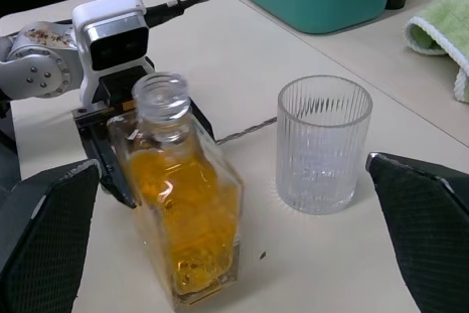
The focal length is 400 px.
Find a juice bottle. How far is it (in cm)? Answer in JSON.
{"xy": [187, 190], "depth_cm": 21.4}
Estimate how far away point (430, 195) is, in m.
0.08
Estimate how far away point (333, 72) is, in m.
0.48
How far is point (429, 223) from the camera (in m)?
0.08
